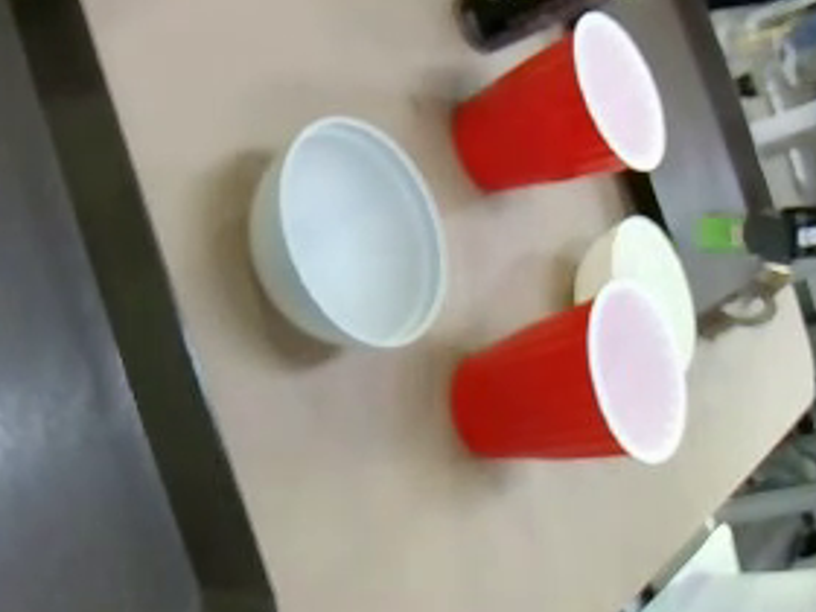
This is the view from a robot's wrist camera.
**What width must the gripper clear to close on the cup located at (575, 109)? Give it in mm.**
78

